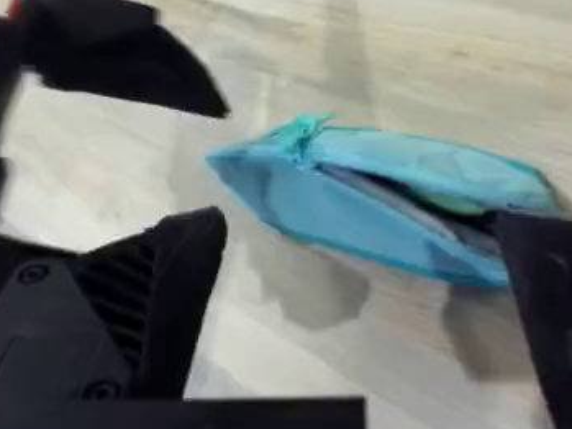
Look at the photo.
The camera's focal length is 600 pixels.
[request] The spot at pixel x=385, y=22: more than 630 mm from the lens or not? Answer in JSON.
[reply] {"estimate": false}
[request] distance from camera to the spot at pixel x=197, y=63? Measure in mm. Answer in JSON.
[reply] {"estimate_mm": 328}
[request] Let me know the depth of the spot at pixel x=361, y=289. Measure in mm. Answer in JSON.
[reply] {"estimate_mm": 424}
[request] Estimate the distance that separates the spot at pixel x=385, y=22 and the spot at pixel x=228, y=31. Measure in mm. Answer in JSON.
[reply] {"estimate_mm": 154}
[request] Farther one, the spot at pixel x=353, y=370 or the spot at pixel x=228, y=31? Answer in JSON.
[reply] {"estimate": "spot at pixel x=228, y=31"}
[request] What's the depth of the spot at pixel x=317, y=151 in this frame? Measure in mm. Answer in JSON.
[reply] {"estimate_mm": 338}
